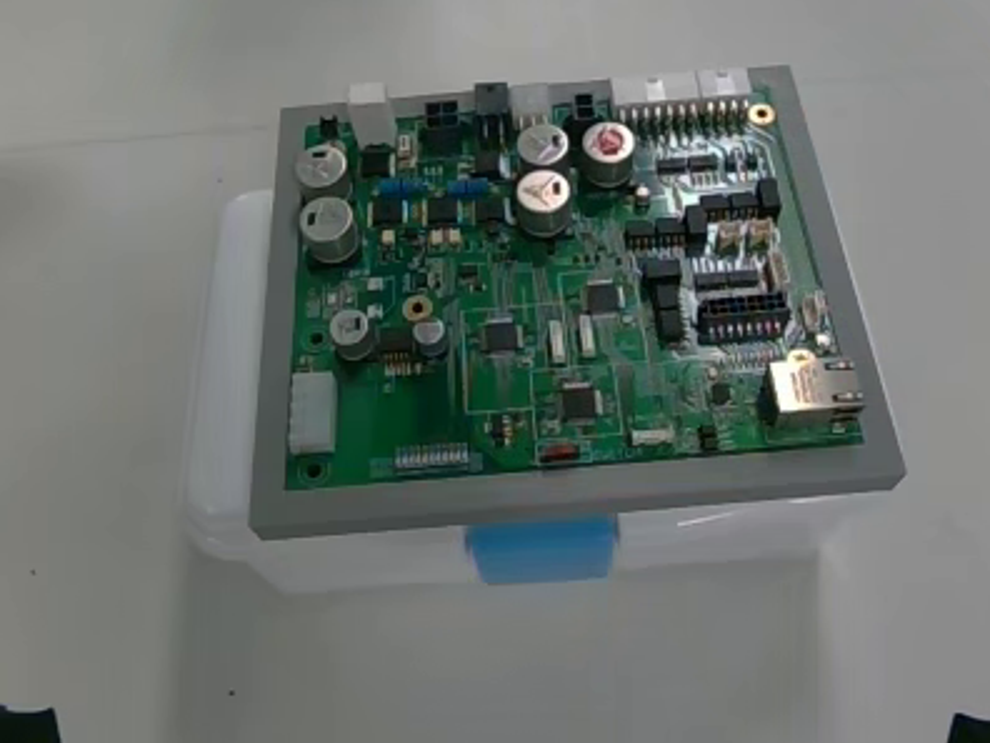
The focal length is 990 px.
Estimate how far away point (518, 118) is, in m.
0.35
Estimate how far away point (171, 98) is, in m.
0.58
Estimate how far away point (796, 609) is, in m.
0.41
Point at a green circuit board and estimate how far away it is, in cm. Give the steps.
Pixel: (641, 321)
Endpoints: (297, 303), (813, 262)
Size in the image = √((813 − 297)² + (303 − 262)²) = 518 px
True size ≈ 16.8 cm
Distance from the camera = focal length × true size ÷ size in the image = 990 × 16.8 ÷ 518 = 32.1 cm
